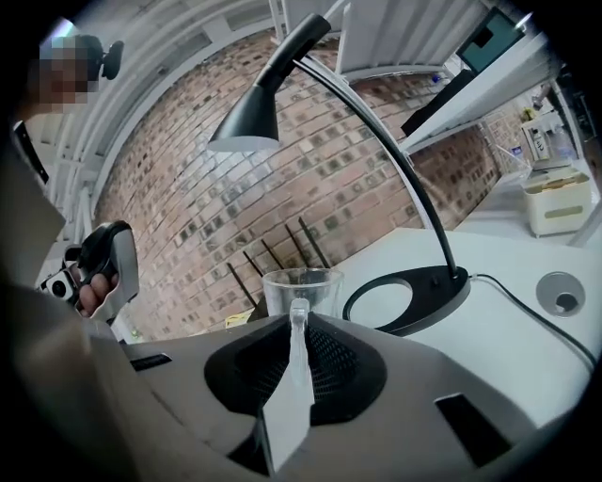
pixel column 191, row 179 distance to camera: 570 millimetres.
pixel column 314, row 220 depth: 552 millimetres.
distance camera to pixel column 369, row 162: 508 millimetres.
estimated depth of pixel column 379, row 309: 223 millimetres.
